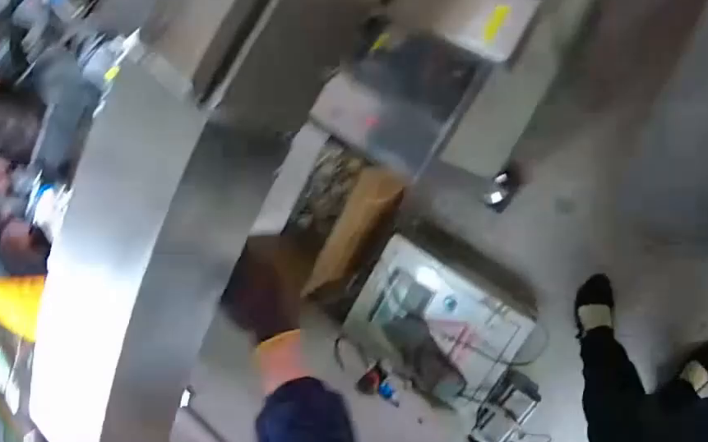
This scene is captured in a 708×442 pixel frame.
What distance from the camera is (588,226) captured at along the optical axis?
122.1cm

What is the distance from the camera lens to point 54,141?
69.3cm

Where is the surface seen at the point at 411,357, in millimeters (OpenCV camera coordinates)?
(126, 335, 1206)

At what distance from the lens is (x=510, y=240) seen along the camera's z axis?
126.8 centimetres

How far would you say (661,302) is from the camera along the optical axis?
1158 millimetres

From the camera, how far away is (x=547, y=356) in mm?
1203

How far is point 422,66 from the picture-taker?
2.170ft

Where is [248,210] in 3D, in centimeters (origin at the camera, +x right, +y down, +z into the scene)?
(-10.1, -0.7, 47.1)

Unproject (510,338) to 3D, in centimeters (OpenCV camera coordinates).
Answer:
(36.5, 29.3, 117.1)

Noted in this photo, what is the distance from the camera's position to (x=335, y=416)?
1.593 ft

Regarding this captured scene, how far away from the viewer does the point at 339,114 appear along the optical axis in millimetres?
726

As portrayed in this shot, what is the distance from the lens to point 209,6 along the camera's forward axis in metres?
0.366
